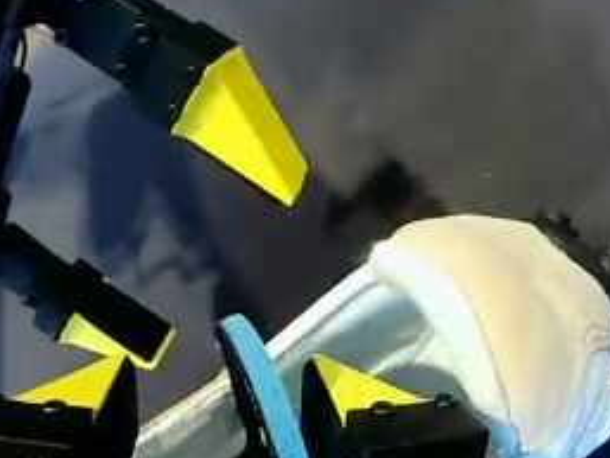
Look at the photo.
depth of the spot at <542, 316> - 8 cm.
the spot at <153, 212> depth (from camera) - 35 cm.
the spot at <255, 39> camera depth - 33 cm.
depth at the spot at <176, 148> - 35 cm.
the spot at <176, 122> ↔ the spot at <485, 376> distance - 9 cm.
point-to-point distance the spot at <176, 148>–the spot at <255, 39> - 10 cm.
